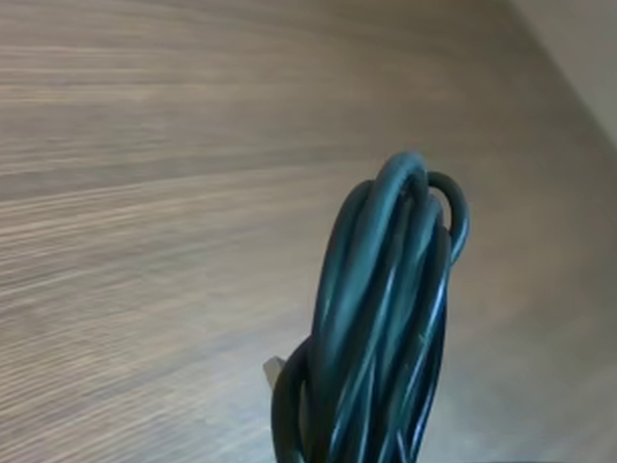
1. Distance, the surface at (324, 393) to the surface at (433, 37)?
64.4cm
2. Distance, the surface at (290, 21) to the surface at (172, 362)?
32.2cm
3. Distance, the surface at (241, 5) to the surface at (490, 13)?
43.8cm
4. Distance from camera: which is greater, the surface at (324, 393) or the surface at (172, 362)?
the surface at (172, 362)
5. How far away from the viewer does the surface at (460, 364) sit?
42.1cm
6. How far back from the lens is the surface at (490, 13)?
82.4cm
